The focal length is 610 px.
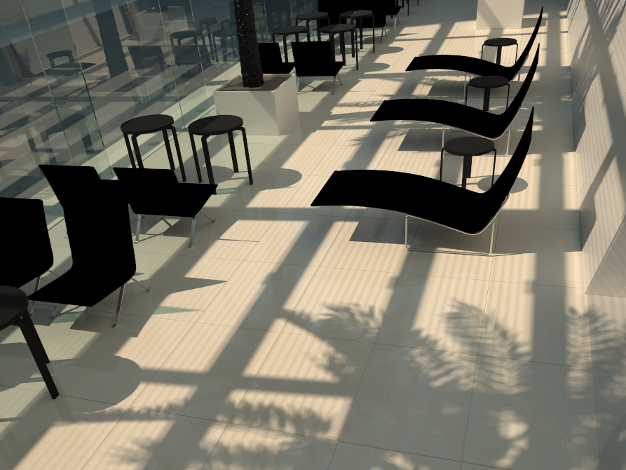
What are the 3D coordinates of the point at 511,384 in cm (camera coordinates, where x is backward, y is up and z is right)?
(-435, -108, 145)

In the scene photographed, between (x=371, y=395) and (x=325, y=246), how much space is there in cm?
239

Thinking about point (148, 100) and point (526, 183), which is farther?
point (148, 100)

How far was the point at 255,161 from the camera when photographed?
8924 millimetres

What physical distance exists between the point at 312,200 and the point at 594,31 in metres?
5.69

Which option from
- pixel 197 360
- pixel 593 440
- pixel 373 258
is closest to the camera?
pixel 593 440

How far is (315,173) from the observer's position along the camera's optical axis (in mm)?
8338

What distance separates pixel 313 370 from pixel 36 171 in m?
4.47

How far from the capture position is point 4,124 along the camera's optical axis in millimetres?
6847

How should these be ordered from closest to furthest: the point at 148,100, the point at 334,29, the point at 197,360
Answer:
the point at 197,360, the point at 148,100, the point at 334,29

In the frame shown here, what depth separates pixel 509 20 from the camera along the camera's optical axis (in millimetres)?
15082

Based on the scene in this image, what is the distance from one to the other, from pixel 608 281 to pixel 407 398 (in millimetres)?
2166

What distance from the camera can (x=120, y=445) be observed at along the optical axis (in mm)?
4101

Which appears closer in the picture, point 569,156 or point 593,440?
point 593,440

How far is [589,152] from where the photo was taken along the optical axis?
7250mm

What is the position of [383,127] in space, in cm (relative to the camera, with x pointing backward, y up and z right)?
(-977, 159, 107)

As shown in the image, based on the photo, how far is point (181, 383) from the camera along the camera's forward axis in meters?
4.67

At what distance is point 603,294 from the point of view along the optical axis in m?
5.27

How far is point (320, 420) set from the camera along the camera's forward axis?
4174 millimetres

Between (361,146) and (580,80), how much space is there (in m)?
3.64

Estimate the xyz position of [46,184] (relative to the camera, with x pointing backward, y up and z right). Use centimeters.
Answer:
(-744, 57, -314)

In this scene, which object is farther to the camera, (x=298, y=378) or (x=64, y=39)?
(x=64, y=39)

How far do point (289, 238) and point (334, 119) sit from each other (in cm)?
406
